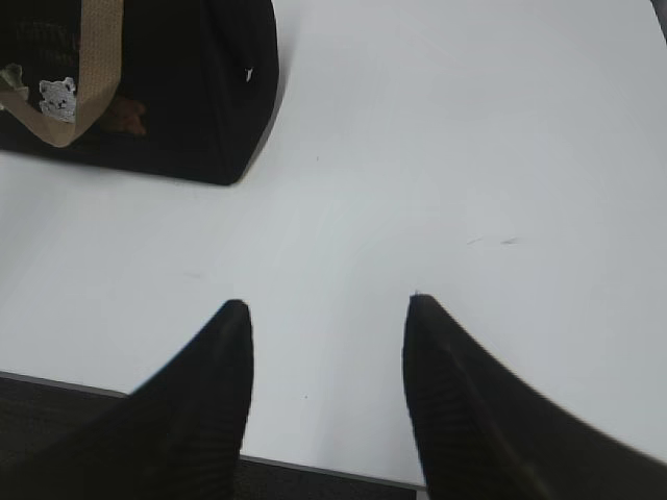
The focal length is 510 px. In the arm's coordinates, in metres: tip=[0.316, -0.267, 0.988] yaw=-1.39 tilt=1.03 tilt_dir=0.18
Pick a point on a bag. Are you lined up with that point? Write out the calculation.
Bag: at (156, 95)
Where the gripper would land if lowered straight down: (325, 484)
Gap right in the image ≈ -0.117 m
Gap up in the image ≈ 0.239 m
Image right, in the arm's axes = (cos(yaw), sin(yaw)) = (cos(-1.39), sin(-1.39)) = (0.180, -0.984)
Image up, in the arm's axes = (-sin(yaw), cos(yaw)) = (0.984, 0.180)
Move = gap right · image right + gap up · image up = -0.117 · (0.180, -0.984) + 0.239 · (0.984, 0.180) = (0.214, 0.158) m
Goal = tip + move = (0.316, -0.267) + (0.214, 0.158) = (0.530, -0.109) m
Length of the move = √(0.214² + 0.158²) = 0.266 m
Lined up (within 0.02 m)? 0.266 ≥ 0.02, so no
